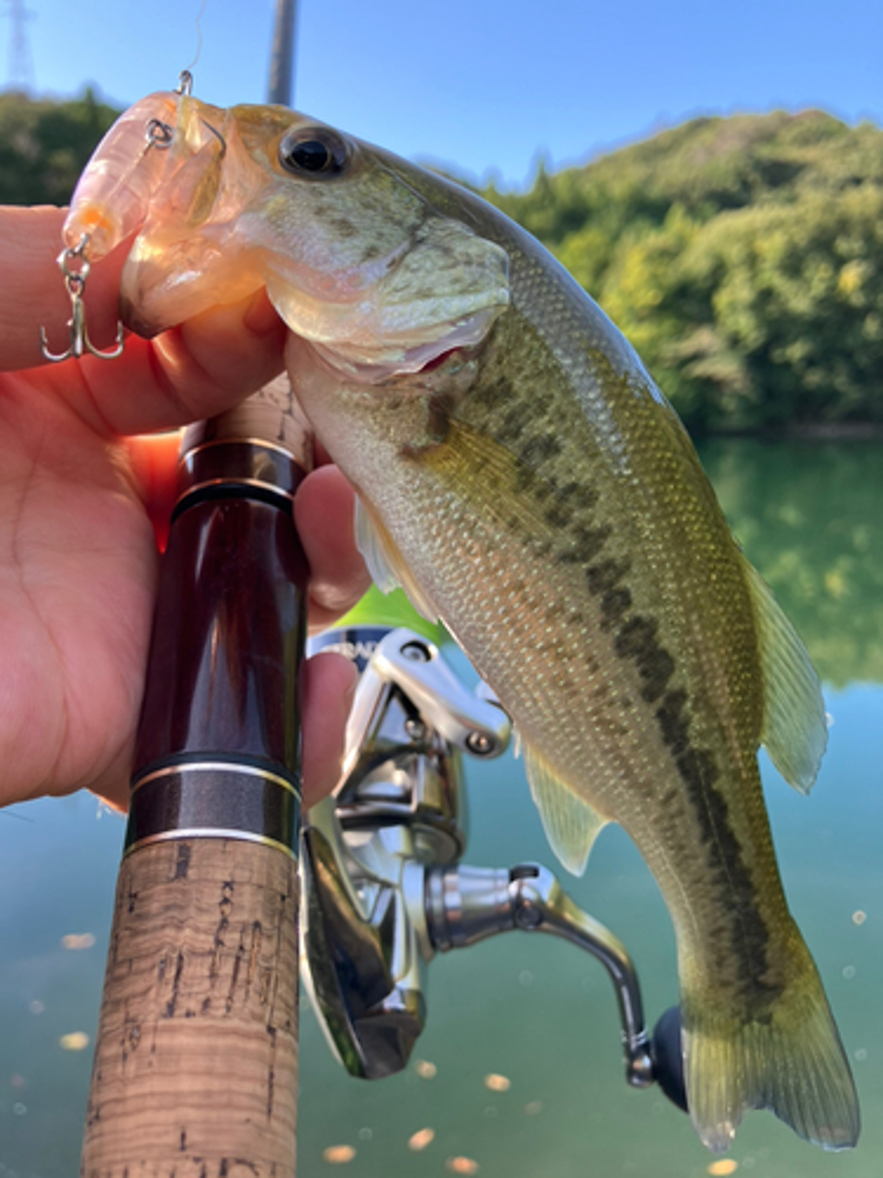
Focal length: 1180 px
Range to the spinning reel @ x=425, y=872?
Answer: 9.2 inches
